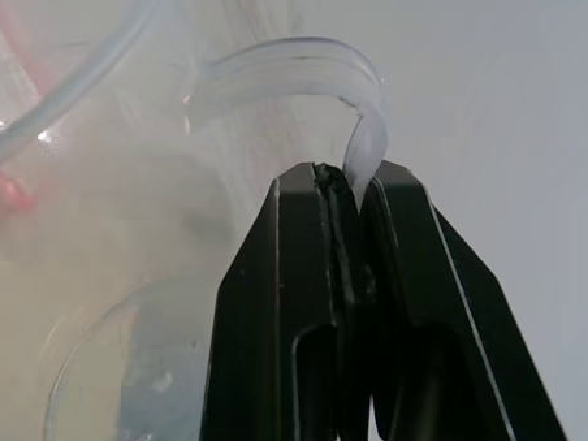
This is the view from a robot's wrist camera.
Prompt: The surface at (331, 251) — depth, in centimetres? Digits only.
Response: 6.7

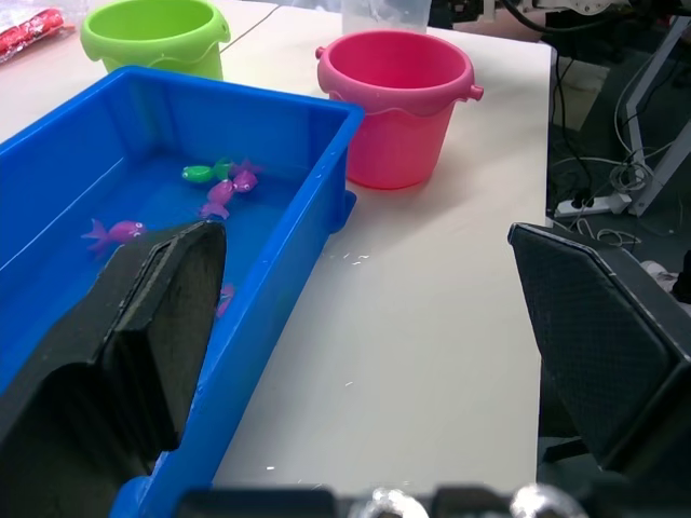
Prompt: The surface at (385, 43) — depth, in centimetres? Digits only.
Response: 34.6

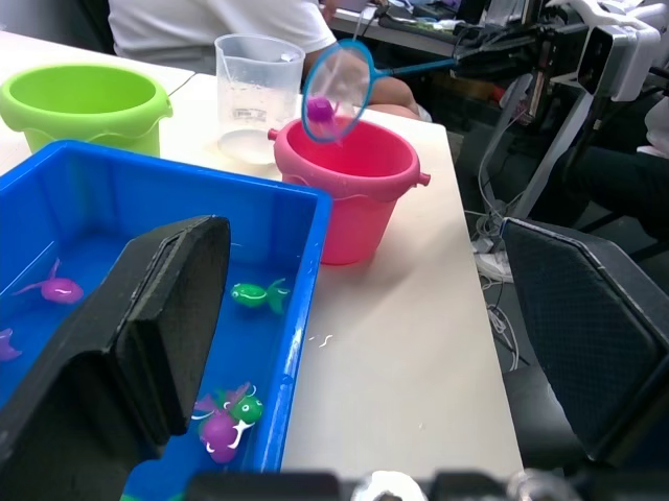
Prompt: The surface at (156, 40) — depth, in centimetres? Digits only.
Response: 80.5

